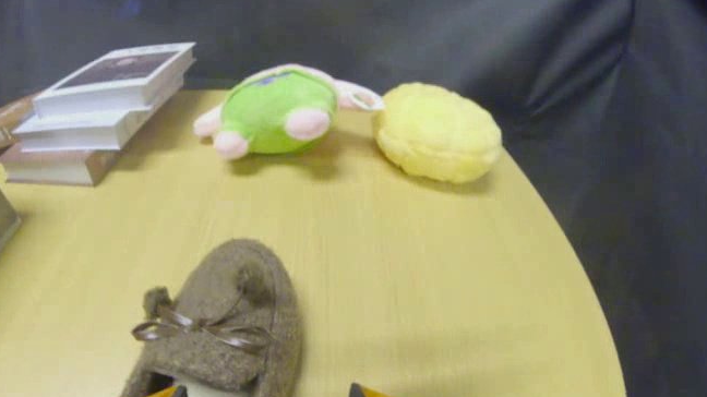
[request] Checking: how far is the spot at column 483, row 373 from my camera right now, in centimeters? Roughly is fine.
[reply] Around 25 centimeters.
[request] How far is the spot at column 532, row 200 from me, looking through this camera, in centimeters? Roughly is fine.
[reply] Roughly 44 centimeters.
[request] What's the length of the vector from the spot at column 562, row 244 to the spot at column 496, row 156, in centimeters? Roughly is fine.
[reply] ~15 centimeters
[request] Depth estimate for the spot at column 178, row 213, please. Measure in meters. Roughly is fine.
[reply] 0.34 meters from the camera.
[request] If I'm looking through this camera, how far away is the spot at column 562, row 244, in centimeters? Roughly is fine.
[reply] Roughly 39 centimeters from the viewpoint.
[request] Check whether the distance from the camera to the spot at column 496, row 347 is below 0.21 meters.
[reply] No.
